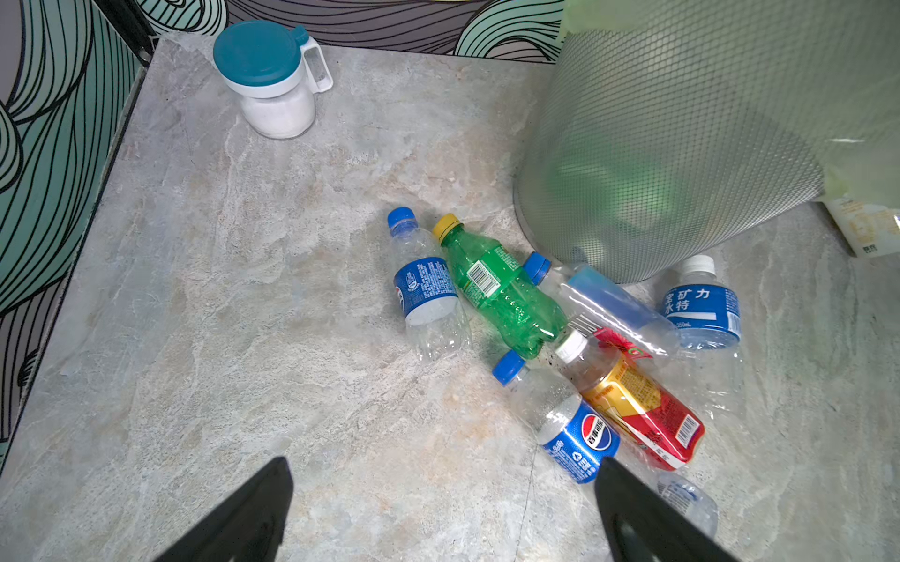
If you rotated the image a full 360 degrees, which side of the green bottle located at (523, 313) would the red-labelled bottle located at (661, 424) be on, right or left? right
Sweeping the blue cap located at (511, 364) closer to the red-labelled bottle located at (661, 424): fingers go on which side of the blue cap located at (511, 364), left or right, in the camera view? left
